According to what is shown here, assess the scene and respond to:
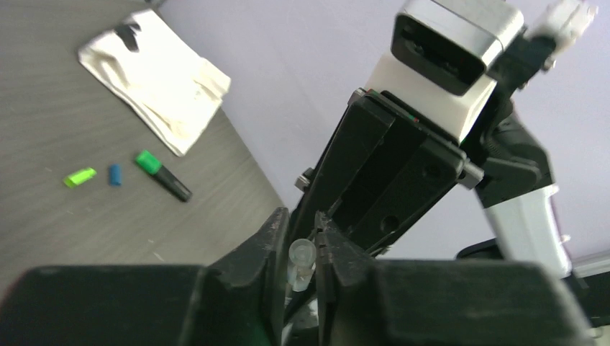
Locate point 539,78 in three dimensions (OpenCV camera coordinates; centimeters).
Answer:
(46.0, -18.9, 60.0)

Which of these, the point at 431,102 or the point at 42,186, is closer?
the point at 431,102

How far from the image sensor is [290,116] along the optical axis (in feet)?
2.47

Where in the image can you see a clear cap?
(301,260)

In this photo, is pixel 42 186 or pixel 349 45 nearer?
pixel 42 186

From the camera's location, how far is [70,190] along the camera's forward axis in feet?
1.25

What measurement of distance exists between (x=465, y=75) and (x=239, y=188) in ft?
1.93

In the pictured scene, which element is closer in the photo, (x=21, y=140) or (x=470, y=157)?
(x=470, y=157)

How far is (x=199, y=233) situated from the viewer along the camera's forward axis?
1.738ft

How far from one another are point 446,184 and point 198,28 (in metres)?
0.75

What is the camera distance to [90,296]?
3.2 cm

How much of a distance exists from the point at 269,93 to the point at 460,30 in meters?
0.66

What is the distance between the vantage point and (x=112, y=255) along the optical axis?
392 mm

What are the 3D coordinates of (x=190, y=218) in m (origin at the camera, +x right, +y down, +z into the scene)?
(-0.194, 0.074, 0.525)

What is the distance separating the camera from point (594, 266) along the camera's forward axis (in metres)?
0.69

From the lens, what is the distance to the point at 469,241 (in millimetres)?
762

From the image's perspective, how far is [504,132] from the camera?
0.781 ft

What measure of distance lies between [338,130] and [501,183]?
0.501ft
